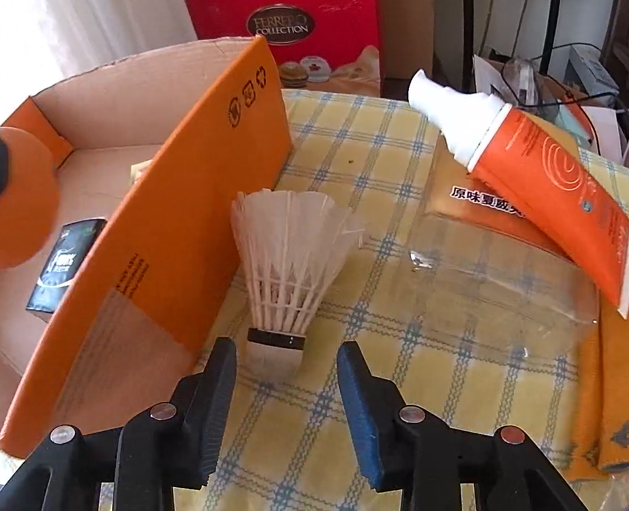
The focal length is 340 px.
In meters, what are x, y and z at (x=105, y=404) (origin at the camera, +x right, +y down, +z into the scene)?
(-0.077, 0.056, 0.102)

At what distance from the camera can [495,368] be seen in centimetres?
14.8

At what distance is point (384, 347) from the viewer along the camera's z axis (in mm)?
163

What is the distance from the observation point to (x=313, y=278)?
0.489 feet

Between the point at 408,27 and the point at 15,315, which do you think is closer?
the point at 15,315

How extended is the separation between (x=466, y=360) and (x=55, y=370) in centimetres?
17.3

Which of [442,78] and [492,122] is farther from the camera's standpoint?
[442,78]

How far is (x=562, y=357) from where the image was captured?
0.143 meters

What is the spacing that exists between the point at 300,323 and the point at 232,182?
3.14 inches

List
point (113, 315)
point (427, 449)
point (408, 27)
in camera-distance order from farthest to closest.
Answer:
point (408, 27) > point (113, 315) > point (427, 449)

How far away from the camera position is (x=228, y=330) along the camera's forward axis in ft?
0.578

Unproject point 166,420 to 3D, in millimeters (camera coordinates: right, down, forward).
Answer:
(-35, 40, 70)

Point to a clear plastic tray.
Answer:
[495,290]

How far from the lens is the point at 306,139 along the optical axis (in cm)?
25.6

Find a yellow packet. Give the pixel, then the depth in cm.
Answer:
(484, 201), 12.9 cm

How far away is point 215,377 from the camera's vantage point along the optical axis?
0.093 m

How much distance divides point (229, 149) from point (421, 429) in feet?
0.479

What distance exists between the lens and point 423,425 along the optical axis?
73 mm

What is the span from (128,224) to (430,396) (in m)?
0.148

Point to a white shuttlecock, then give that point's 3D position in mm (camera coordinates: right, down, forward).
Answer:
(288, 268), at (-11, 5, 145)

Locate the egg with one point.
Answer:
[0, 201]

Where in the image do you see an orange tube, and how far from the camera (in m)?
(545, 184), 0.100 m

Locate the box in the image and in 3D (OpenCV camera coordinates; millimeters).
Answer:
[182,201], at (-54, -22, 133)
